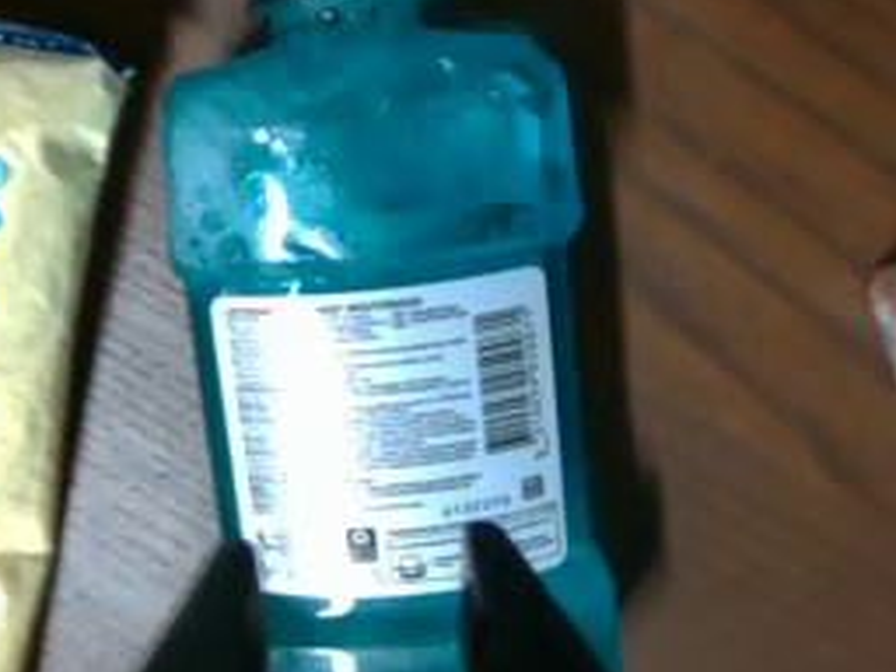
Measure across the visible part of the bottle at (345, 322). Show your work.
Real size ≈ 6.4 cm
Opposite edges: (195, 337), (572, 302)
Size in the image = √((572 − 195)² + (337 − 302)²) = 379 px
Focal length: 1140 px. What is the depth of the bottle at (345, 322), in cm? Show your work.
Depth = focal length × real size ÷ size in the image = 1140 × 6.4 ÷ 379 = 19.3 cm
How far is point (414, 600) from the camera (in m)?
0.181
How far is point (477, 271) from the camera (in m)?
0.184
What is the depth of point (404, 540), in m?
0.182
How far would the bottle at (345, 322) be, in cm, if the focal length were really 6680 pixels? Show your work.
Depth = focal length × real size ÷ size in the image = 6680 × 6.4 ÷ 379 = 112.8 cm
